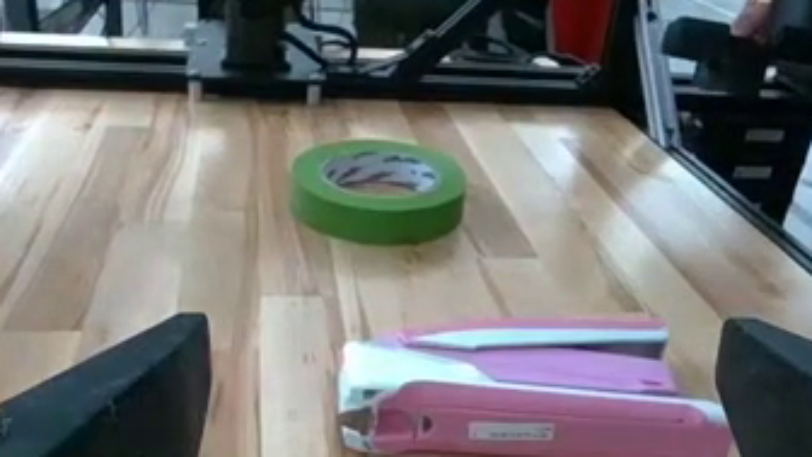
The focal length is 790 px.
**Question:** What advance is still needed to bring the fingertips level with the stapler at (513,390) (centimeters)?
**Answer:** Roughly 19.3 centimeters

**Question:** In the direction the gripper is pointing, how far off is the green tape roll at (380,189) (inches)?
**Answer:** Roughly 16.8 inches

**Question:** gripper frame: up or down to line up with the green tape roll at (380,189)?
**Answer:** Down

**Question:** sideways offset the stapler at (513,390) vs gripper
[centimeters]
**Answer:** Right by 3.5 centimeters

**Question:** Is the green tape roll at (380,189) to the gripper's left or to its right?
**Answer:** Left

